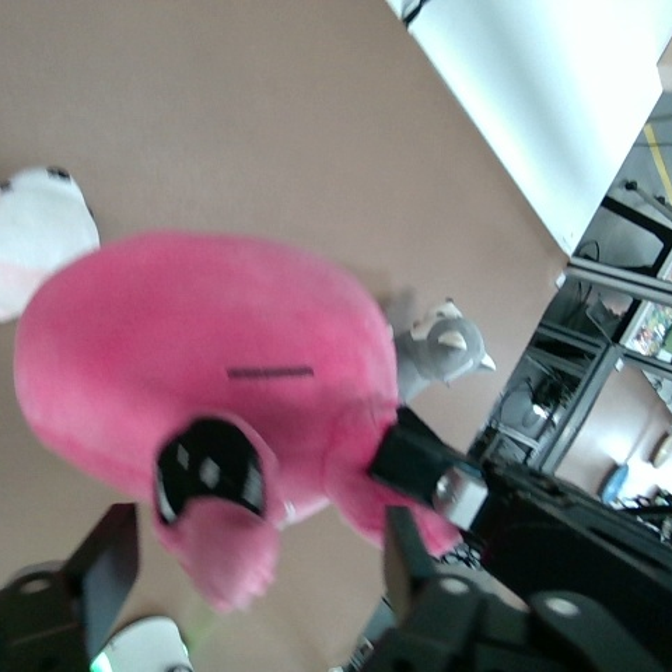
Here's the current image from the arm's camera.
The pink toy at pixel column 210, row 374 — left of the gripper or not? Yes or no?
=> yes
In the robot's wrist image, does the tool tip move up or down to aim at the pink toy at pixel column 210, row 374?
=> up
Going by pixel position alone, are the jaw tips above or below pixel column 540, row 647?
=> above
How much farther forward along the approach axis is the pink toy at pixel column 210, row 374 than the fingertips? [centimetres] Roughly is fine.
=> 10
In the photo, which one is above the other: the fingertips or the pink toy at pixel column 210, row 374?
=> the pink toy at pixel column 210, row 374
